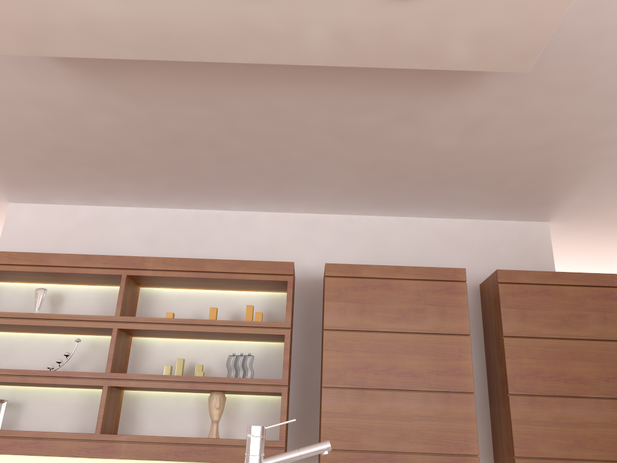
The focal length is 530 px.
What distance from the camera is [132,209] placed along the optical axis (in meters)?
3.96

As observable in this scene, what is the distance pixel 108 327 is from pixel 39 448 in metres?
0.75

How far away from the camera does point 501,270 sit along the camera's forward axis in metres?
3.42

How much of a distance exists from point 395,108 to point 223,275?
1.51 metres

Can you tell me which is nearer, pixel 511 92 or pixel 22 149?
pixel 511 92

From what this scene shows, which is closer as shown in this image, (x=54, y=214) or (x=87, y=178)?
(x=87, y=178)

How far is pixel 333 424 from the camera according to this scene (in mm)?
3076

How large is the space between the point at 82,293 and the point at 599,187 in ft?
11.4

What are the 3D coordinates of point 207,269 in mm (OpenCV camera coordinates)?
(-644, 244, 3408)

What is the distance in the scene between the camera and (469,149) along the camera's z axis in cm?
302

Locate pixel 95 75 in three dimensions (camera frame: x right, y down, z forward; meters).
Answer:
(-1.00, -0.73, 2.51)

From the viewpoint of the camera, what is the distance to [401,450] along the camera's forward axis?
303 centimetres

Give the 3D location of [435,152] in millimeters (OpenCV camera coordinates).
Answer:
(725, -453, 3055)

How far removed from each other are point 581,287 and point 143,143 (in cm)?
283

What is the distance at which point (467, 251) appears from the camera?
152 inches

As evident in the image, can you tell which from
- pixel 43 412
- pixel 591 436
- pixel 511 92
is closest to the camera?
pixel 511 92

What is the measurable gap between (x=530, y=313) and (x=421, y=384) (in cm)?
83

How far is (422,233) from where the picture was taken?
154 inches

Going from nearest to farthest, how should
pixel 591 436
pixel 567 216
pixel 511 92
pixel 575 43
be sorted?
pixel 575 43 < pixel 511 92 < pixel 591 436 < pixel 567 216

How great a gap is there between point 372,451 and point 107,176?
2.37 m

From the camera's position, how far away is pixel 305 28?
1.98 metres

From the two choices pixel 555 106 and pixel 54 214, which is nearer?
pixel 555 106

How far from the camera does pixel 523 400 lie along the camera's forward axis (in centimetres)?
313
